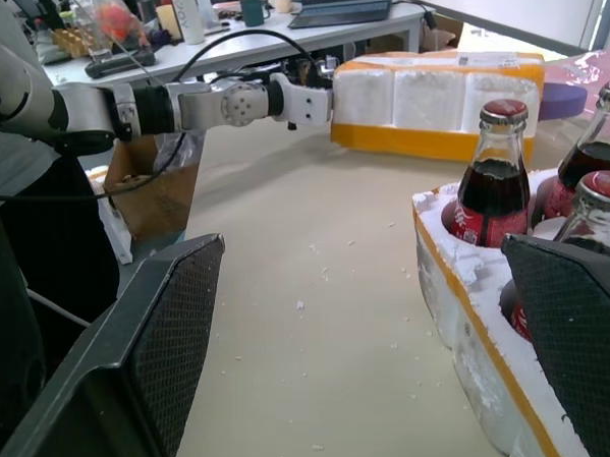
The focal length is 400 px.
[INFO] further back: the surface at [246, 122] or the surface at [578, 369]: surface at [246, 122]
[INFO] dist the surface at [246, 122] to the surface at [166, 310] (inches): 19.4
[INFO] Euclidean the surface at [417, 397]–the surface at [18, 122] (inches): 16.8
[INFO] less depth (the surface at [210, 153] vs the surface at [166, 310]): surface at [166, 310]
